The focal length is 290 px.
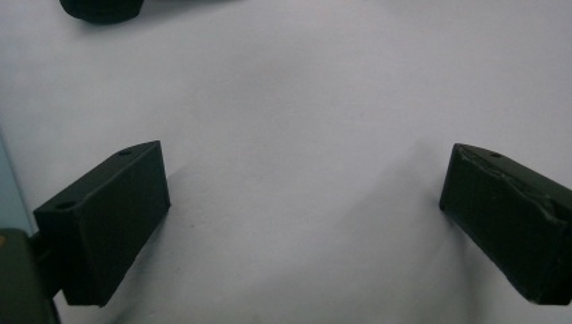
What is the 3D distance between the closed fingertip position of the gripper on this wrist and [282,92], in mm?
36

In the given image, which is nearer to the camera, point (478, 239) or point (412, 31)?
point (478, 239)

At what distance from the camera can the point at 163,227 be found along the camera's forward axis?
0.093 m

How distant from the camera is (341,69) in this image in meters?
0.122

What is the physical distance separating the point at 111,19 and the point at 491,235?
0.525ft

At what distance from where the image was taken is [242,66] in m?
0.121

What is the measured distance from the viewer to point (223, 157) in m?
0.104

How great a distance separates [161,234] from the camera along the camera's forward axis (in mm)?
93

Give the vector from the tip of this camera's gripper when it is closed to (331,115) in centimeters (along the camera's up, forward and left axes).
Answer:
(2.4, 0.1, -0.7)

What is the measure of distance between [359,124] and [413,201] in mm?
34

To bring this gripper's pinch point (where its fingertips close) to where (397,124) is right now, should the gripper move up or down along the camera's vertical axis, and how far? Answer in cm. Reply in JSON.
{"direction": "up", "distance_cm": 2.1}

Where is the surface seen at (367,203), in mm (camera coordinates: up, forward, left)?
(-14, 99, -28)

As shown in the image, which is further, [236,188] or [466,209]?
[236,188]

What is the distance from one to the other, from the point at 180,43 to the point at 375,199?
102 millimetres

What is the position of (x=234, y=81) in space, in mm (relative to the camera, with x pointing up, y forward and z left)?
(32, 118, 20)

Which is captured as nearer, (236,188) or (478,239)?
(478,239)

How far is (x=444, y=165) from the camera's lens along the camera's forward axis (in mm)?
107

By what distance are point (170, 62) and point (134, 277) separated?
0.083 metres

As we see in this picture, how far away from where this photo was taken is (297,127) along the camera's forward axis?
11.0cm

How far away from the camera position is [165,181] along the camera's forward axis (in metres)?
0.085

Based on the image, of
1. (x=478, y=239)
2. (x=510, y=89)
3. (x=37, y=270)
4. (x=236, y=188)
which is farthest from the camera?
(x=510, y=89)

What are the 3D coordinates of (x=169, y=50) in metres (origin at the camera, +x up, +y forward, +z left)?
(0.047, 0.123, 0.049)

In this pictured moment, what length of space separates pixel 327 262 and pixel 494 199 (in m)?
0.048

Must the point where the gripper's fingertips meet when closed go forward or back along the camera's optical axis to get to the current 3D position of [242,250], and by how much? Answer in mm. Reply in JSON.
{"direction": "back", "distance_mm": 21}

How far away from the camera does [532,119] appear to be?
115mm

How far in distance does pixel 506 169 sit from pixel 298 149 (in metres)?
0.061

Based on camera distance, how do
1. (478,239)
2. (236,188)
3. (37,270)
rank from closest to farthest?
(37,270) → (478,239) → (236,188)
